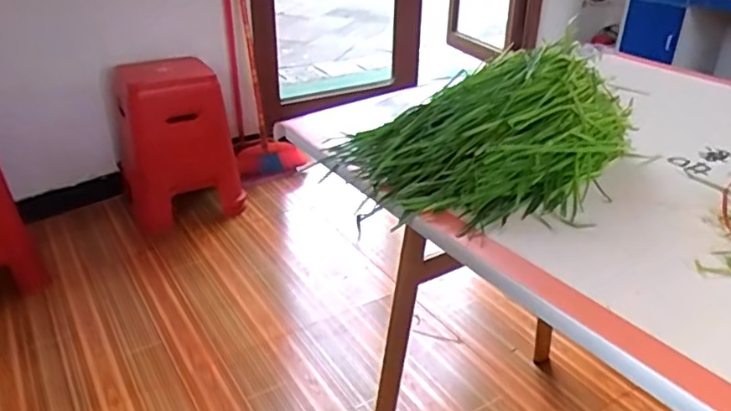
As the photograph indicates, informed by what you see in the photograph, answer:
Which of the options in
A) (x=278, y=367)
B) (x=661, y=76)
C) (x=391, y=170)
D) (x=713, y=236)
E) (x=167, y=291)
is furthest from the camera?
(x=167, y=291)

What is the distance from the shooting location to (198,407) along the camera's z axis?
4.358 feet

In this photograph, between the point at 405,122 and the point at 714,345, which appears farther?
the point at 405,122

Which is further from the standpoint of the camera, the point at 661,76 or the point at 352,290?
the point at 352,290

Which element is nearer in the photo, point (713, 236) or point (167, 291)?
point (713, 236)

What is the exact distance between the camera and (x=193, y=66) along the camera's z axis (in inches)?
68.45

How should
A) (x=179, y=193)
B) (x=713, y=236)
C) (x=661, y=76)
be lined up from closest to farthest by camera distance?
(x=713, y=236)
(x=661, y=76)
(x=179, y=193)

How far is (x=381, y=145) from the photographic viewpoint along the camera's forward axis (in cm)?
72.2

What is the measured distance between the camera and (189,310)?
5.057 feet

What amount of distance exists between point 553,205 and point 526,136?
0.084 meters

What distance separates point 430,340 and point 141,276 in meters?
0.797

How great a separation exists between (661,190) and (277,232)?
1410 mm

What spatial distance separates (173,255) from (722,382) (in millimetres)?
1471

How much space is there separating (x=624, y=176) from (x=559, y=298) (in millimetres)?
269

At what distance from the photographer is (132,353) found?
1.409m

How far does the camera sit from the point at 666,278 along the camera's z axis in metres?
0.529

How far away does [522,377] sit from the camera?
1375 millimetres

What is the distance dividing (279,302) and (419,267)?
73.3 centimetres

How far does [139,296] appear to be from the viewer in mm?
1532

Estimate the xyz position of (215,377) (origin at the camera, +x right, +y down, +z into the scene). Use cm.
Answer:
(-35.0, 40.3, 136.5)

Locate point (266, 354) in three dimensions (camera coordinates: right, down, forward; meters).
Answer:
(-0.239, 0.361, 1.417)

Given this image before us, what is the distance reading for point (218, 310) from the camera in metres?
1.586

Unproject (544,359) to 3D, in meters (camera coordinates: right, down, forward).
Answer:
(0.434, 0.373, 1.415)
